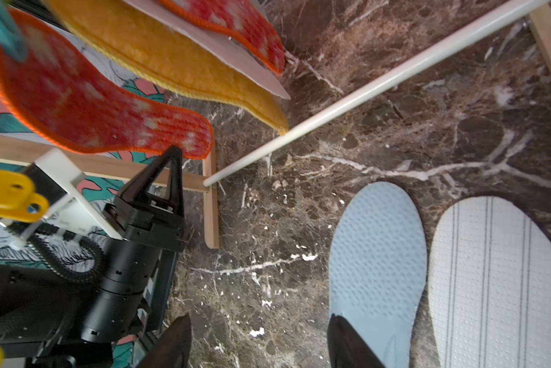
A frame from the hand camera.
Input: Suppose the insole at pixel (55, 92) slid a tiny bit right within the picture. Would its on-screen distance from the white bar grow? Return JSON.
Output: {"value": "no"}
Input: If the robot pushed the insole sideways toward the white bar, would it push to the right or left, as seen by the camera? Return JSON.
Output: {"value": "right"}
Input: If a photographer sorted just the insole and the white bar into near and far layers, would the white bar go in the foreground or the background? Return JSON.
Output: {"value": "the background"}
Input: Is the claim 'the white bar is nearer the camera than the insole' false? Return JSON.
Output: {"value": "yes"}
